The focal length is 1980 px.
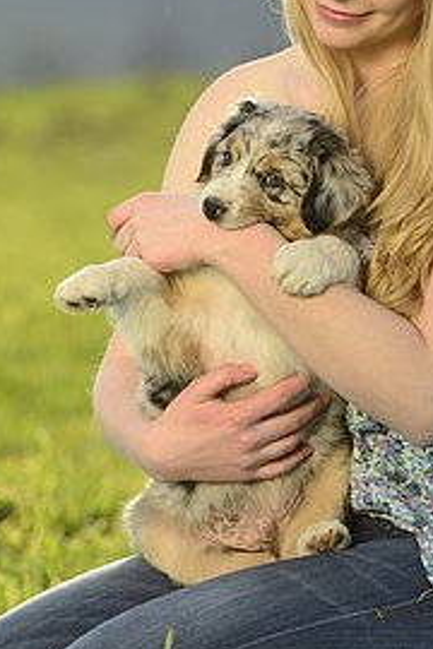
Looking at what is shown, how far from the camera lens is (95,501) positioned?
20.5ft

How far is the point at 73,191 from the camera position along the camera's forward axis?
20169mm

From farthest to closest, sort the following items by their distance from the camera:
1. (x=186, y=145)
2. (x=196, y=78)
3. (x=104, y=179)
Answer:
1. (x=196, y=78)
2. (x=104, y=179)
3. (x=186, y=145)

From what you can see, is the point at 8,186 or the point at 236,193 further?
the point at 8,186

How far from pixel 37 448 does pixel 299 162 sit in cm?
437

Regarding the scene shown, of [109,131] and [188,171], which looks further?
[109,131]

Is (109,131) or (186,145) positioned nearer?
(186,145)

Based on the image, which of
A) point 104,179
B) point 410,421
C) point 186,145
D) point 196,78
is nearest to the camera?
point 410,421

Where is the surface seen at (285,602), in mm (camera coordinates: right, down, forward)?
(124, 502, 3599)

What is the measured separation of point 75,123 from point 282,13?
21276mm

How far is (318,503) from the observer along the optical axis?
12.5ft

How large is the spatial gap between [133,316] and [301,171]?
48 cm

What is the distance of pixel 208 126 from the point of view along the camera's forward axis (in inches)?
163

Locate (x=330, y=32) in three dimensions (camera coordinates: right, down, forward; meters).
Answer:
(0.22, -0.56, 3.74)

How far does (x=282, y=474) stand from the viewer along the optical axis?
3.81 metres

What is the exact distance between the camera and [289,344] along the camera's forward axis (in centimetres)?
365

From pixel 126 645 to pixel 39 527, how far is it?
235 centimetres

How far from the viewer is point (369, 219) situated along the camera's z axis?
3.77 meters

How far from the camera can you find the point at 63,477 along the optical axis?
22.1 feet

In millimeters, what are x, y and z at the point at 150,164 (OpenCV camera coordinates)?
(-734, -1774, 21980)

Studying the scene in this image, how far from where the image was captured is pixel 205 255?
375 cm

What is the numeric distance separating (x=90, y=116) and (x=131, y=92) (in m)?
1.93

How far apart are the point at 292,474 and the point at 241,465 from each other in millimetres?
131
